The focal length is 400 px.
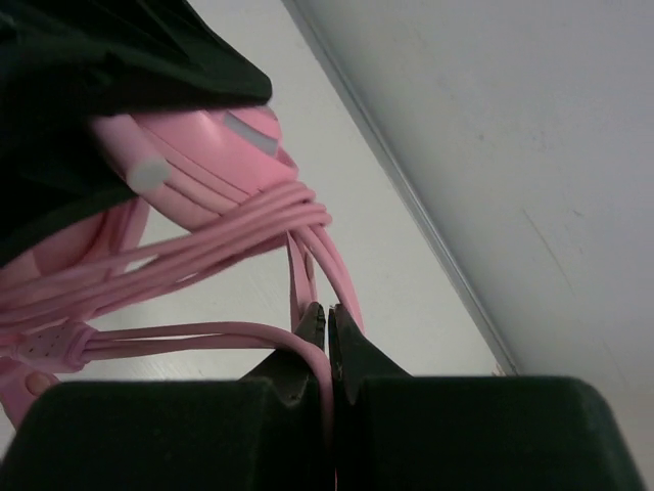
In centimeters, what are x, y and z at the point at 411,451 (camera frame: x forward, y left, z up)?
(3.1, -0.6, -1.6)

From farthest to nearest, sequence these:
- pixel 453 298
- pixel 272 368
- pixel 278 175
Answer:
pixel 453 298, pixel 278 175, pixel 272 368

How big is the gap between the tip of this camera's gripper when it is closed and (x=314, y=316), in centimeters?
2.3

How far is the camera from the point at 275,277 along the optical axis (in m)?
0.534

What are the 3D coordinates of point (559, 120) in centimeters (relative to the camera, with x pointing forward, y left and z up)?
(54.5, -31.1, 17.5)

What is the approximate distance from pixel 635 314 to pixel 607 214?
0.567 feet

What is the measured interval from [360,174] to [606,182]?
0.350 meters

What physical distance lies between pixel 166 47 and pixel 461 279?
2.359 ft

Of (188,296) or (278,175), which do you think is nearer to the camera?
(278,175)

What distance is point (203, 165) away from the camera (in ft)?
0.419

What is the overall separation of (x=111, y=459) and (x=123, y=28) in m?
0.117

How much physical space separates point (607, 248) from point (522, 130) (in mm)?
215

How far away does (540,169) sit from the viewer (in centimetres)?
59.4

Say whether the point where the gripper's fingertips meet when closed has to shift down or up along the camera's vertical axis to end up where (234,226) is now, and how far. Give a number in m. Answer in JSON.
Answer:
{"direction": "up", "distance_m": 0.031}

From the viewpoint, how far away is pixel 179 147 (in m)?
0.121

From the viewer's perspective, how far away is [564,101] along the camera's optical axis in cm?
52.8

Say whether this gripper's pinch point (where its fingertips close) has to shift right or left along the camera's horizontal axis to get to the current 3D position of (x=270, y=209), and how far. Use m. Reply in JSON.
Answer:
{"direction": "left", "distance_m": 0.020}

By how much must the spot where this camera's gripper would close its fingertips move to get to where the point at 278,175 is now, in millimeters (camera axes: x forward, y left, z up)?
(1, 18, 50)

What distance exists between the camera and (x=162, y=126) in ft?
0.385

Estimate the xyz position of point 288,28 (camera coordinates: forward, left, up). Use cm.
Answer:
(63.7, 6.9, 35.1)

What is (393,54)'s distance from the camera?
0.649 metres

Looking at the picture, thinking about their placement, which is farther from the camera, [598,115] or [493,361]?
[493,361]

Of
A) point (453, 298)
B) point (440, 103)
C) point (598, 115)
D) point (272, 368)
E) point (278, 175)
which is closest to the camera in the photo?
point (272, 368)

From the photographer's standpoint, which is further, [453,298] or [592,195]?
[453,298]

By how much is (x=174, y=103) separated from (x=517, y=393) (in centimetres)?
11.4

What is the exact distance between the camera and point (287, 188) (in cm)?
15.0

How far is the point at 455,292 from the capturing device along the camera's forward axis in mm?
731
